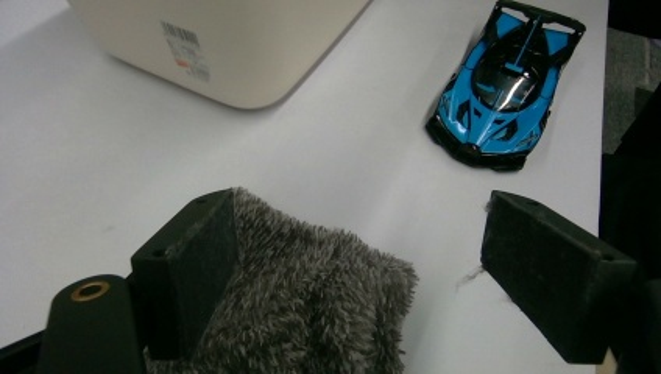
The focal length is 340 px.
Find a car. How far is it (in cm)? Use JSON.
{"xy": [487, 120], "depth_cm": 21.5}
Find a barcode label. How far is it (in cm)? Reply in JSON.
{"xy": [175, 31], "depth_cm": 19.2}
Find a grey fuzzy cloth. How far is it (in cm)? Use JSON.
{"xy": [312, 307], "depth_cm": 13.9}
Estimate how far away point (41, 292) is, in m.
0.173
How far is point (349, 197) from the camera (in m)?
0.207
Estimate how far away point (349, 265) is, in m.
0.143
